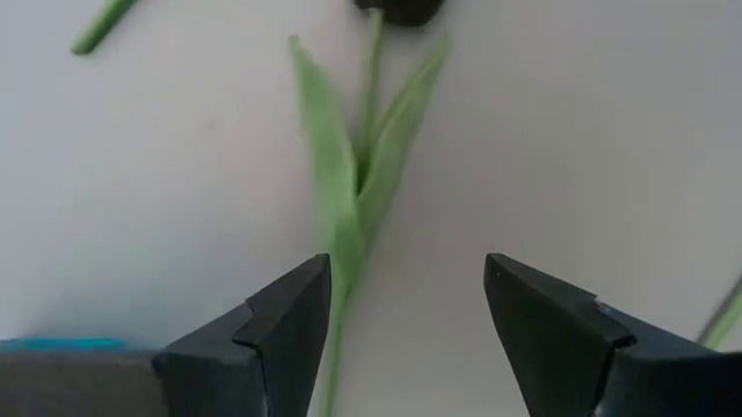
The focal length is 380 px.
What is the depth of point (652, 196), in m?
0.150
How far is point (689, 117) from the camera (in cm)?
14.8
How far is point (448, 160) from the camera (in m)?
0.144
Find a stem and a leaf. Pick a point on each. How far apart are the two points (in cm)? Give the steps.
Stem: at (81, 50), depth ≈ 13.2 cm
Leaf: at (395, 132), depth ≈ 13.9 cm
Offset in the image plane ≈ 11.6 cm
Depth offset = 13.9 - 13.2 = 0.7 cm
Distance = √(offset in the image plane² + depth offset²) = √(11.6² + 0.7²) = 11.6 cm
